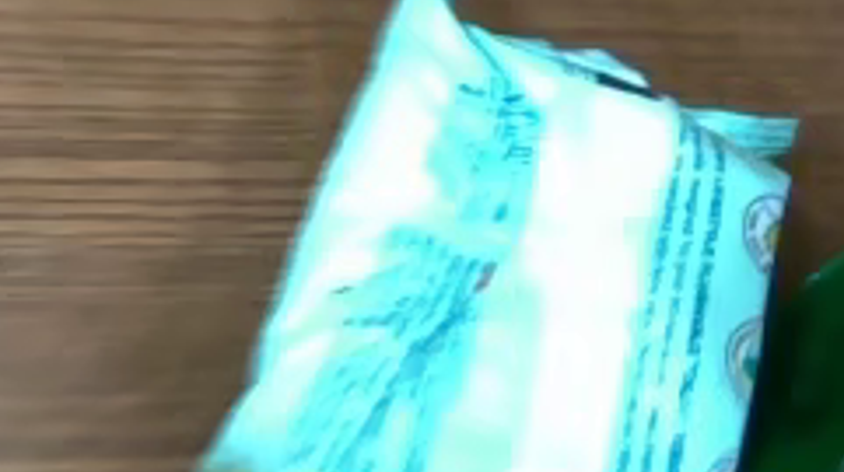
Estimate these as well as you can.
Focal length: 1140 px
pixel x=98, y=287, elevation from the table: 0 cm
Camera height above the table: 18 cm
